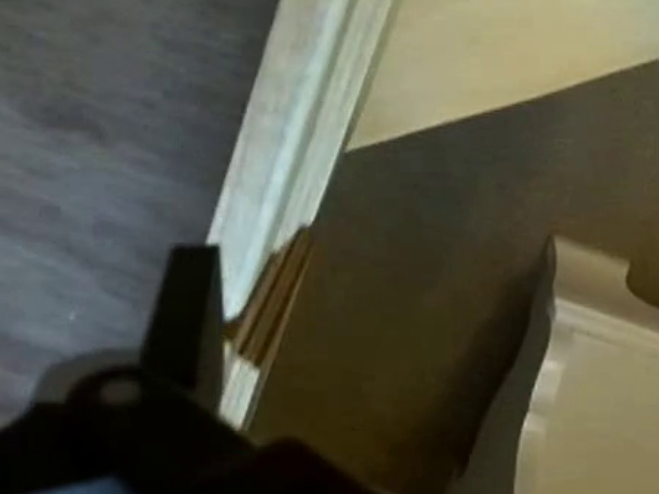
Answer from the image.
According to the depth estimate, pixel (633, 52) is fifty-one centimetres from the camera.
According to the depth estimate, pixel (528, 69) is fifty-two centimetres from the camera.
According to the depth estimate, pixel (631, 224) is ninety-eight centimetres from the camera.
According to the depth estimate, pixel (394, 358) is one hundred nine centimetres from the camera.
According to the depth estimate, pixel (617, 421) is ninety-five centimetres from the camera.
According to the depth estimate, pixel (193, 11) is thirty-two centimetres from the camera.
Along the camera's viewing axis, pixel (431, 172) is ninety-nine centimetres out.
